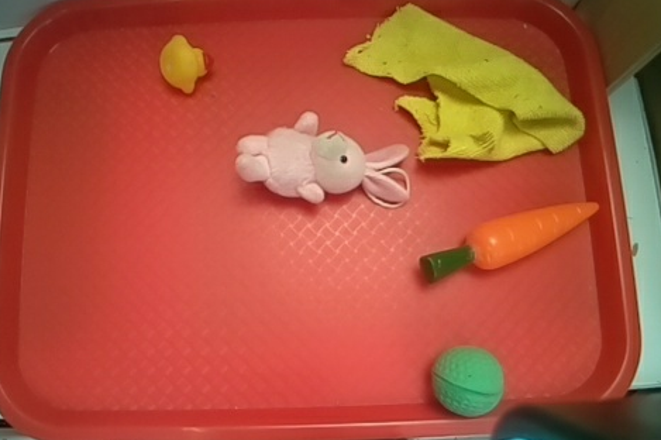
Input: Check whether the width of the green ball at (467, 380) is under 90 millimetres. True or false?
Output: True
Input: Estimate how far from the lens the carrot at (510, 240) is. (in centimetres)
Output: 28.8 centimetres
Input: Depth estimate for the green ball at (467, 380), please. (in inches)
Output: 10.5 inches
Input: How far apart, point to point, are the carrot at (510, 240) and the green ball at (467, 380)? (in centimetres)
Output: 9.2 centimetres
